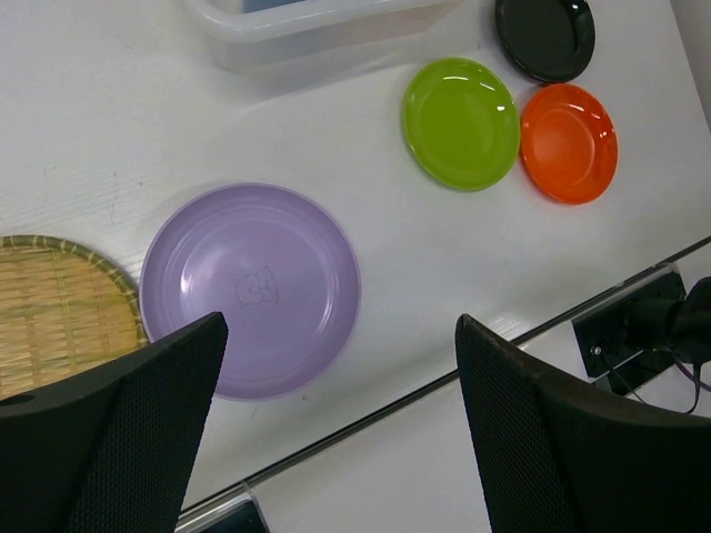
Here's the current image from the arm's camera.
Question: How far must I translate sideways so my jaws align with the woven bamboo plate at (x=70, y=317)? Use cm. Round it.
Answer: Left 23 centimetres

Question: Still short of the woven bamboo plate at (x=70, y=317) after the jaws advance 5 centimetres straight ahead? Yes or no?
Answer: Yes

